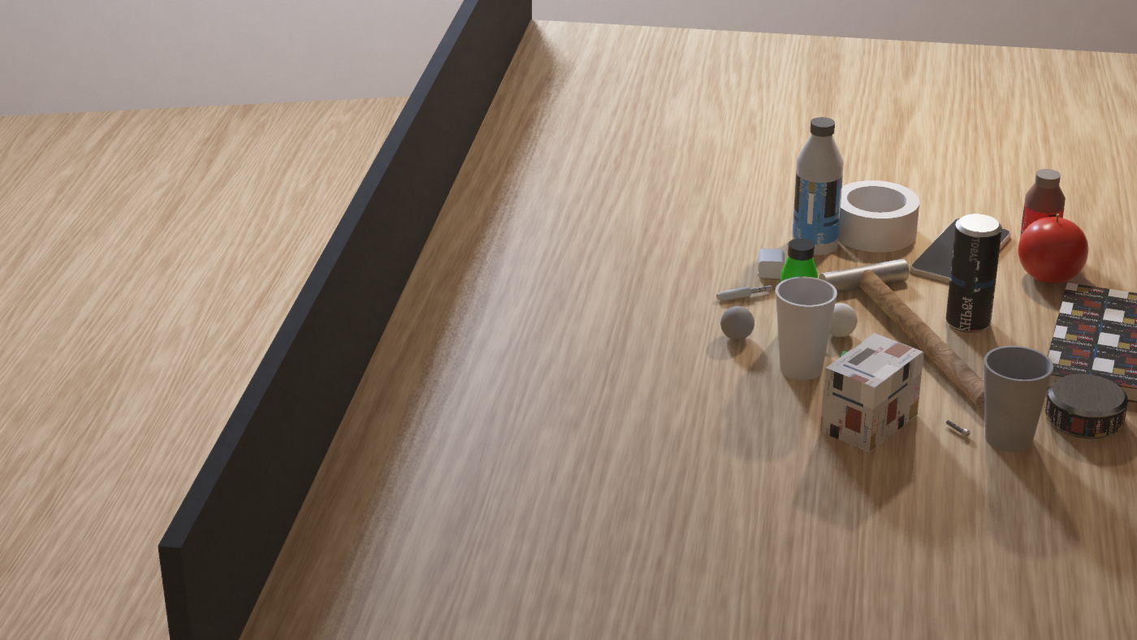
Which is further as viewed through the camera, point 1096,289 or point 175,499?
point 175,499

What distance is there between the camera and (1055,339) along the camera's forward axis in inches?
91.52

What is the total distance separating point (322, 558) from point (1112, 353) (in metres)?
0.936

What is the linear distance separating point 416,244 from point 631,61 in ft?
2.318

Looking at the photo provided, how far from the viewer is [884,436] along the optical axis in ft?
7.116

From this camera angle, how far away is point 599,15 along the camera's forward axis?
205.22 inches

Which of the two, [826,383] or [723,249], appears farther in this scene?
[723,249]

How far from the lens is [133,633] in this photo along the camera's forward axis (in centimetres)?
335.1

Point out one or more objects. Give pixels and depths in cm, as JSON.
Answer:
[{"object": "ball", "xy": [737, 322], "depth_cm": 233.5}]

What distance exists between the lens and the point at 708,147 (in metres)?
2.820

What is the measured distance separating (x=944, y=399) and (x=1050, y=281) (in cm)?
30.2

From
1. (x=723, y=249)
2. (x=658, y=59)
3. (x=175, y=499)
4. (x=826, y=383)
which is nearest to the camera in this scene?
(x=826, y=383)

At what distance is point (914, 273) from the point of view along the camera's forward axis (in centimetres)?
249.7

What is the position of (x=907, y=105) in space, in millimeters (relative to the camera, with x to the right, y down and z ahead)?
(496, -314, 2944)

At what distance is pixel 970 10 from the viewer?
5326 millimetres

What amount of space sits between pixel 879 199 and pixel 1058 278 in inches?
10.81

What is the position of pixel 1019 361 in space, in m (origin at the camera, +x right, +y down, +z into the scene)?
(0.485, 0.045, 2.163)

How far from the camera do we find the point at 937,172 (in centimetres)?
274.8
